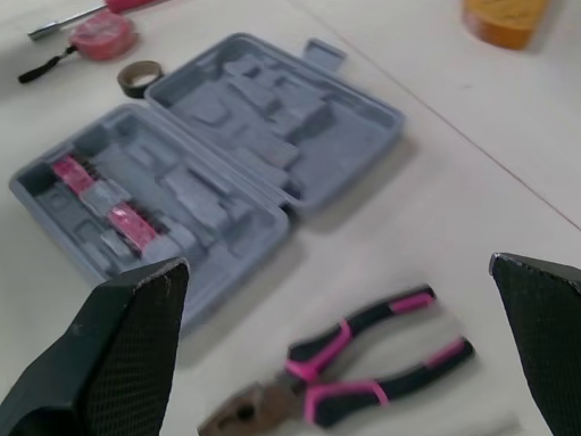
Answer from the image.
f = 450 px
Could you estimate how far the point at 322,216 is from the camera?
31.3 cm
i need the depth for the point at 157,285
8.3 cm
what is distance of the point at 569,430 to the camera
7.2 cm
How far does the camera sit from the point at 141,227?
30.9 cm
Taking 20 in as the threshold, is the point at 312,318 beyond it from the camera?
no
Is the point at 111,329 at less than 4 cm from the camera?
no
